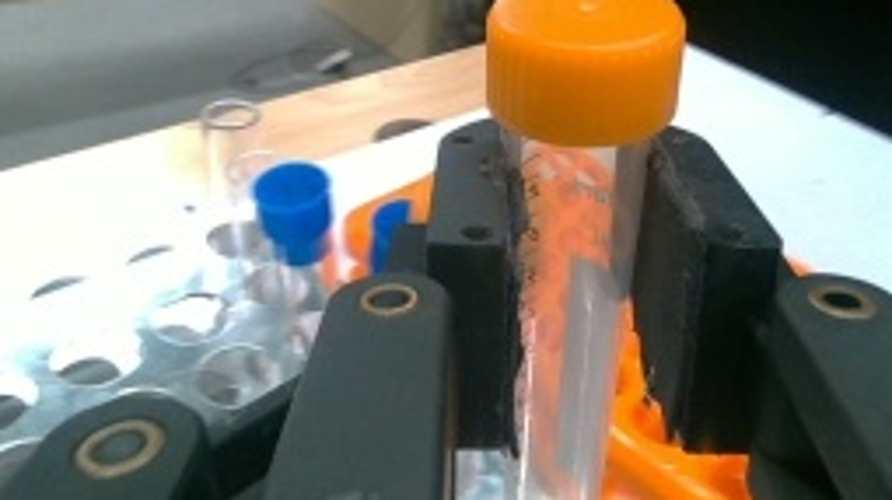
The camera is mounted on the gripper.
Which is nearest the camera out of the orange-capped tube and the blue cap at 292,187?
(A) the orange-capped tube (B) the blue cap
A
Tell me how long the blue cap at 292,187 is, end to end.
0.022 metres
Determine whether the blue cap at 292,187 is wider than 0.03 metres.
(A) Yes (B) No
B
